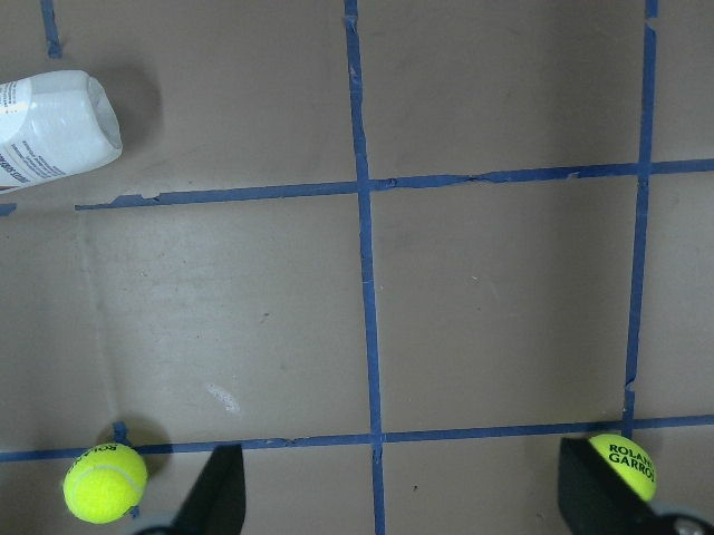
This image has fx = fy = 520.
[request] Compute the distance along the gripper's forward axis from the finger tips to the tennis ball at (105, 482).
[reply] approx. 0.269 m
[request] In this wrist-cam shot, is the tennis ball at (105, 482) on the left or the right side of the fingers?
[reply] left
